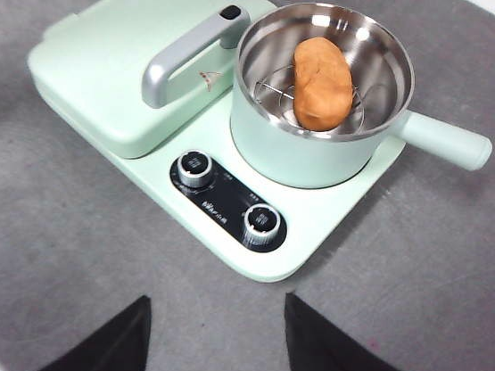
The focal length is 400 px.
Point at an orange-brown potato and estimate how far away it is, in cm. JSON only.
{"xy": [322, 81], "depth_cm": 34.5}
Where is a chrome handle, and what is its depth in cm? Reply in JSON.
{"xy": [183, 53], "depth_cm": 37.2}
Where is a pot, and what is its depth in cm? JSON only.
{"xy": [304, 143], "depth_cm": 33.4}
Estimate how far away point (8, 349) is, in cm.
37.4
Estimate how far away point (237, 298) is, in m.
0.404
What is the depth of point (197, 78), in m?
0.408
